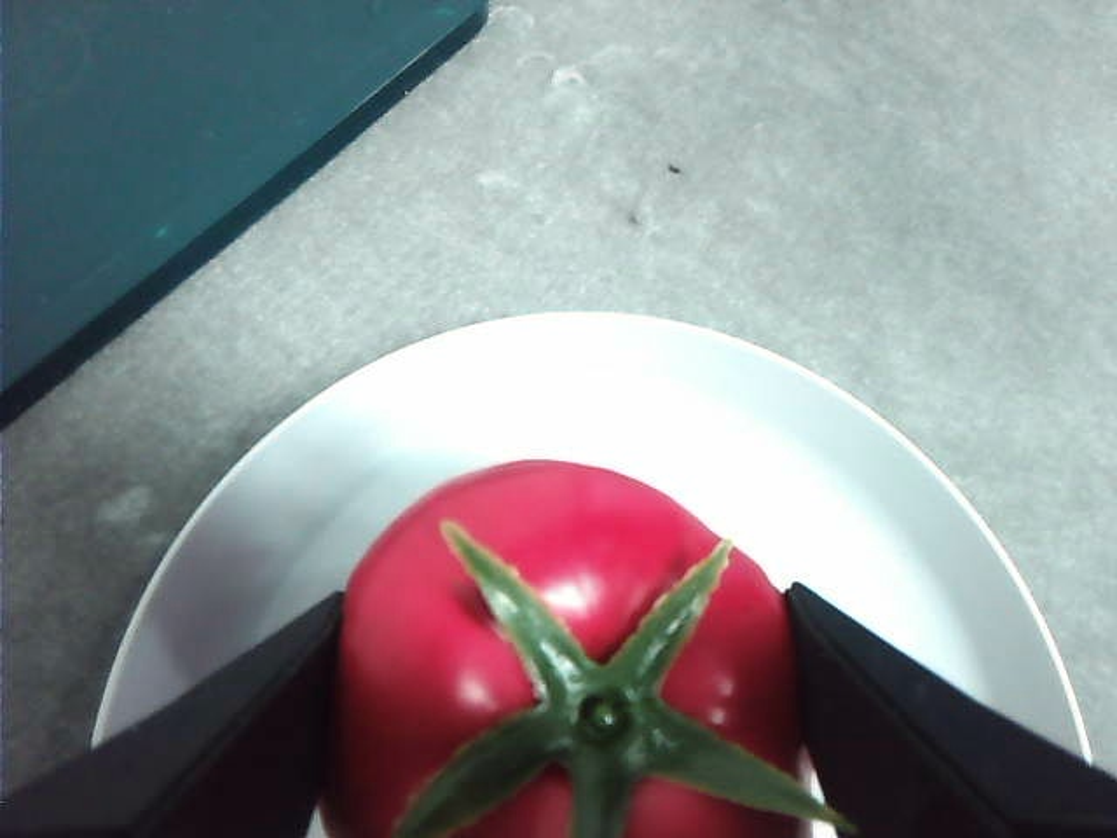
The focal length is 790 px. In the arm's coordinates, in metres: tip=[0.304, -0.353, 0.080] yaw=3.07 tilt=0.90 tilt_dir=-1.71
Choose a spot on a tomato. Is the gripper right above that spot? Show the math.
Tomato: pixel (559, 594)
Where the gripper would land: (578, 610)
Offset right in the picture ~ -0.004 m
Offset up in the picture ~ 0.000 m
Picture right, in the arm's axes = (cos(yaw), sin(yaw)) = (cos(3.07), sin(3.07)) = (-0.997, 0.072)
Picture up, in the arm's axes = (-sin(yaw), cos(yaw)) = (-0.072, -0.997)
Move = offset right * picture right + offset up * picture up = -0.004 * (-0.997, 0.072) + 0.000 * (-0.072, -0.997) = (0.004, 0.000) m
New position = tip + move = (0.304, -0.353) + (0.004, 0.000) = (0.308, -0.353) m
Length of the move = sqrt(0.004**2 + 0.000**2) = 0.004 m
Lined up (within 0.02 m)? 0.004 < 0.02, so yes
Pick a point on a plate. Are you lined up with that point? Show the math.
Plate: pixel (697, 400)
Where the gripper would land: (578, 610)
Offset right in the picture ~ 0.033 m
Offset up in the picture ~ 0.068 m
Picture right, in the arm's axes = (cos(yaw), sin(yaw)) = (cos(3.07), sin(3.07)) = (-0.997, 0.072)
Picture up, in the arm's axes = (-sin(yaw), cos(yaw)) = (-0.072, -0.997)
Move = offset right * picture right + offset up * picture up = 0.033 * (-0.997, 0.072) + 0.068 * (-0.072, -0.997) = (-0.038, -0.065) m
New position = tip + move = (0.304, -0.353) + (-0.038, -0.065) = (0.266, -0.418) m
Length of the move = sqrt((-0.038)**2 + (-0.065)**2) = 0.075 m
Lined up (within 0.02 m)? 0.075 >= 0.02, so no
